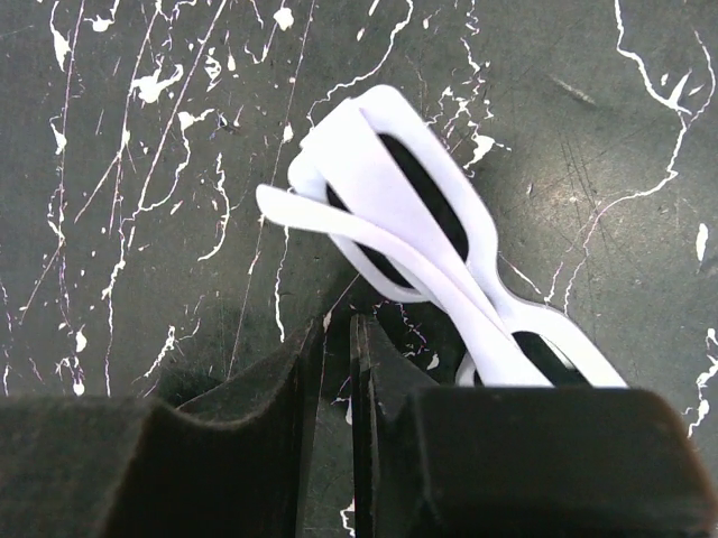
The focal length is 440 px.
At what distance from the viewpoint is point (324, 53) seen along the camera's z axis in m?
0.141

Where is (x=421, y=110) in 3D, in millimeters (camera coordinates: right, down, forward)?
(19, -51, 137)

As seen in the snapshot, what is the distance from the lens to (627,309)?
131 millimetres

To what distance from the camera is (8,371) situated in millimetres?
201

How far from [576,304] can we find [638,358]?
2.5cm

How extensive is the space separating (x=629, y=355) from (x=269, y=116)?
13.8 cm

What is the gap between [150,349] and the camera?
17.8 centimetres

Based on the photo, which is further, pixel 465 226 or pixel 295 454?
pixel 465 226

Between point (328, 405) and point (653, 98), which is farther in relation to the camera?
point (328, 405)

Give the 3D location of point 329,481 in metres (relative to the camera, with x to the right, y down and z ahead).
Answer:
(-0.012, 0.080, 0.168)

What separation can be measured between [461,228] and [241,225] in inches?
3.04

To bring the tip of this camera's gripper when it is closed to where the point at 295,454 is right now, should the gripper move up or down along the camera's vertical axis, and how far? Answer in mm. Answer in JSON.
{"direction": "down", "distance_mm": 21}

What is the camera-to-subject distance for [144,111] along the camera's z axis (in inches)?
6.32

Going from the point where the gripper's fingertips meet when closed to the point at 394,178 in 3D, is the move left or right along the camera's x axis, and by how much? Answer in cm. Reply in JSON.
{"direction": "right", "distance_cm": 1.8}

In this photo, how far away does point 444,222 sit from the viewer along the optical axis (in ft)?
0.452

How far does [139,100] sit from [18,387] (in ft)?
0.476

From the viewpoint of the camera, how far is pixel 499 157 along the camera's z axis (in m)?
0.133

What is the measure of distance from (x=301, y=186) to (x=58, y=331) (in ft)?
0.431

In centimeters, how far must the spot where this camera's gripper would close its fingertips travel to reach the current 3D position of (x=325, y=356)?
1.7

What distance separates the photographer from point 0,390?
20.4 cm

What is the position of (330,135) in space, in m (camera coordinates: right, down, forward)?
(-0.009, -0.041, 0.132)

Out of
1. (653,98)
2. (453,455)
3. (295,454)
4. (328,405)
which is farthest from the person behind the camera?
(328,405)

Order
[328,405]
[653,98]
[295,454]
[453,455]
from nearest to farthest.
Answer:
1. [453,455]
2. [295,454]
3. [653,98]
4. [328,405]

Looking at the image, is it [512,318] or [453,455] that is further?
[512,318]

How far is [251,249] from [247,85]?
0.056m

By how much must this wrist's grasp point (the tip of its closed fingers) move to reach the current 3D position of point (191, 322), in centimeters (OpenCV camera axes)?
(-5.7, 0.2, 2.2)

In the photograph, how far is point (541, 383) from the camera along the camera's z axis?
130 mm
